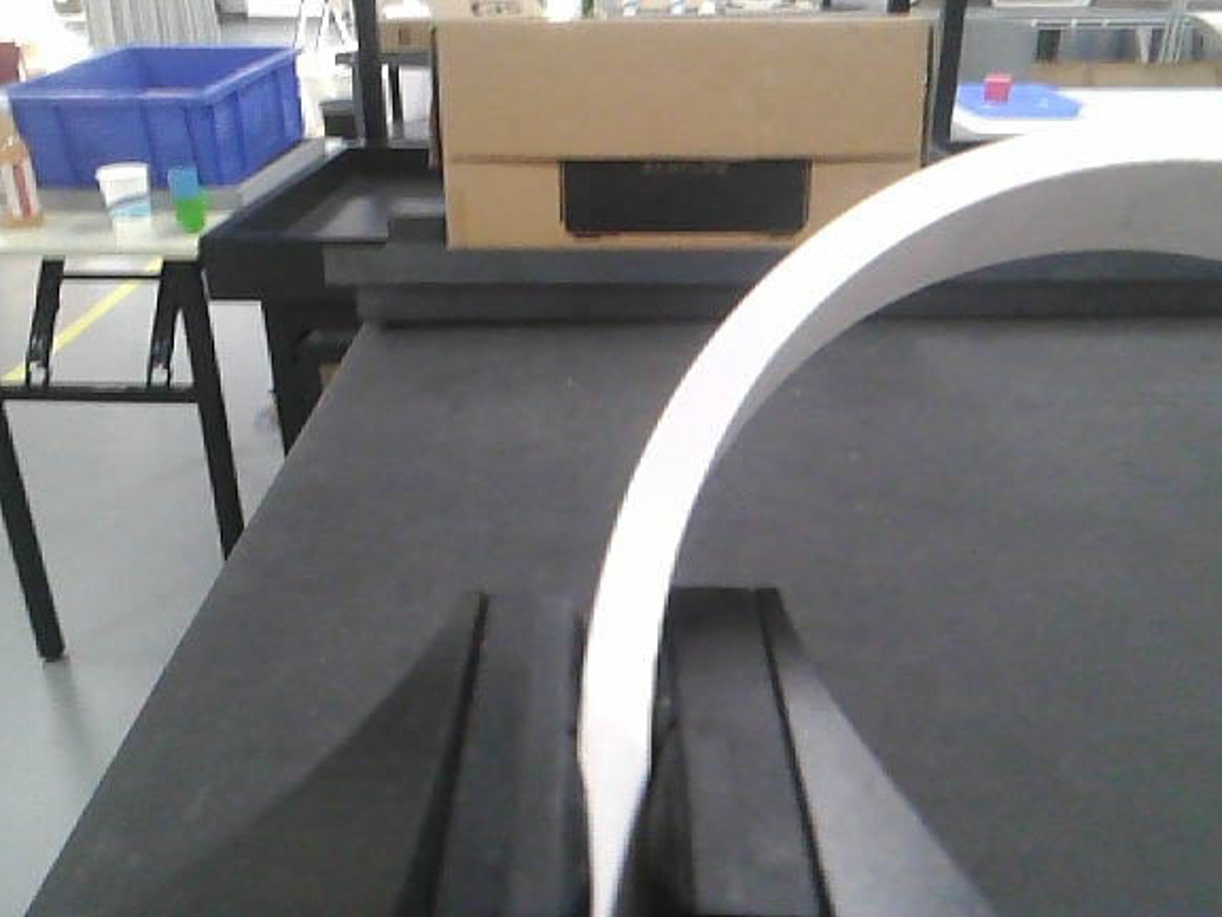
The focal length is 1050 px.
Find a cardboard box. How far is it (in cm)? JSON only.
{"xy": [677, 122], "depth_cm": 99.6}
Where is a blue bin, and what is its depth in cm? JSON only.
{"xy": [153, 111], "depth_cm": 154.8}
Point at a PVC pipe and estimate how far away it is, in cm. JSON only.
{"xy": [794, 313], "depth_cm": 11.3}
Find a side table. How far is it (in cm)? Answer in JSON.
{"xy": [51, 226], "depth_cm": 153.2}
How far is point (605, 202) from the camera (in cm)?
102.3
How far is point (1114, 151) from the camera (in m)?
0.122
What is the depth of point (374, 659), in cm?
58.5
